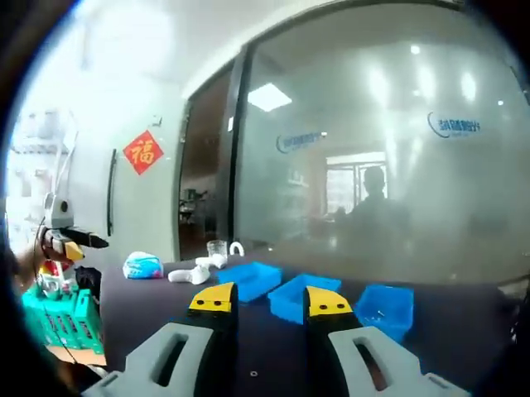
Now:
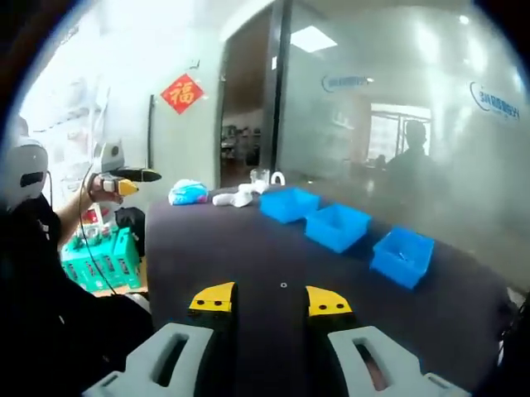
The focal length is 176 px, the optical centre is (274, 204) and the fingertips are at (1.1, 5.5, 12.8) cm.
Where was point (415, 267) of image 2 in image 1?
[399, 324]
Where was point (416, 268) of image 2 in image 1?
[401, 324]
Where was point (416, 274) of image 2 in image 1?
[403, 330]
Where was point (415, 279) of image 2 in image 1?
[402, 336]
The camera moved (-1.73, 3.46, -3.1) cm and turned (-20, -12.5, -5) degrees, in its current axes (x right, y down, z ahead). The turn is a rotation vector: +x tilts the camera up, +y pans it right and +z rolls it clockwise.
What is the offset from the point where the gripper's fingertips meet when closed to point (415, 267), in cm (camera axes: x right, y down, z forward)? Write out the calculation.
Same point in image 1: (399, 324)
Lens distortion: too large to triangulate
Estimated depth ≈ 22.1 cm
Right of the camera ≈ 24.8 cm
Down from the camera ≈ 11.2 cm
Offset = (right, down, depth) − fingertips = (24.8, 11.2, 22.1) − (1.1, 5.5, 12.8) = (23.7, 5.7, 9.3) cm
Is that point where the fingertips would close? no
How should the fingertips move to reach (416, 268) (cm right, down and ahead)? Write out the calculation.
Same point in image 1: (401, 324)
Lens distortion: too large to triangulate
Estimated depth ≈ 21.9 cm
Right of the camera ≈ 24.8 cm
Down from the camera ≈ 11.3 cm
Offset = (right, down, depth) − fingertips = (24.8, 11.3, 21.9) − (1.1, 5.5, 12.8) = (23.7, 5.8, 9.1) cm
Is that point where the fingertips would close? no
